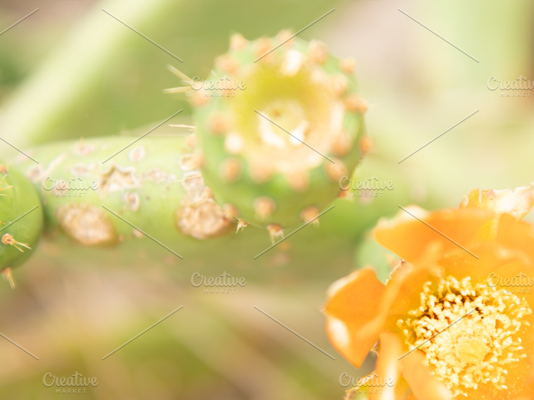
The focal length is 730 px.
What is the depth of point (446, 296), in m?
0.168
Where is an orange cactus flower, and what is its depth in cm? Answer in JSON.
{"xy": [469, 328], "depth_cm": 16.1}
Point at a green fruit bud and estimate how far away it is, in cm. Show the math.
Pixel: (278, 128)
Edge pixels: (271, 38), (286, 225)
Apparent size = sqrt((286 - 271)**2 + (225 - 38)**2) = 188 px
Real size ~ 3.3 cm
Distance = focal length * real size / apparent size = 730 * 3.3 / 188 = 12.8 cm
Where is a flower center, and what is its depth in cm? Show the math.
Pixel: (468, 332)
Edge pixels: (419, 307), (522, 358)
Apparent size = sqrt((522 - 419)**2 + (358 - 307)**2) = 115 px
Real size ~ 2.6 cm
Distance = focal length * real size / apparent size = 730 * 2.6 / 115 = 16.5 cm
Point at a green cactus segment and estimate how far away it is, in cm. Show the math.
Pixel: (124, 189)
Edge pixels: (16, 168), (231, 214)
Apparent size = sqrt((231 - 16)**2 + (214 - 168)**2) = 220 px
Real size ~ 5.2 cm
Distance = focal length * real size / apparent size = 730 * 5.2 / 220 = 17.3 cm
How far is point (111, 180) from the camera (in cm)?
17.2
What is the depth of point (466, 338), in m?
0.161
